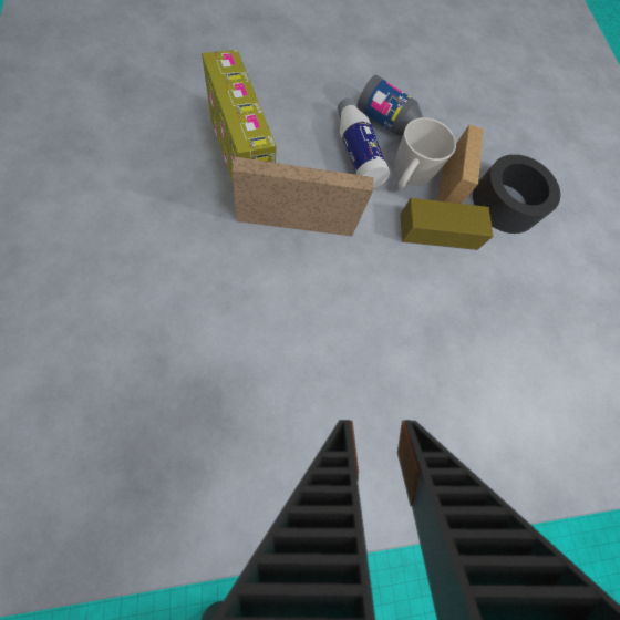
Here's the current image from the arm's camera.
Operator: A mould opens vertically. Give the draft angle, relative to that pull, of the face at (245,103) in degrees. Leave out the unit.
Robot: 90
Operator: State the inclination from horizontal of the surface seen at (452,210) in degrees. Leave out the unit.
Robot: 0
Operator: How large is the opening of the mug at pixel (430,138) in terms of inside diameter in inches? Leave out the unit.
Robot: 3
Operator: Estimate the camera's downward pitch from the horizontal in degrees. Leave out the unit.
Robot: 69
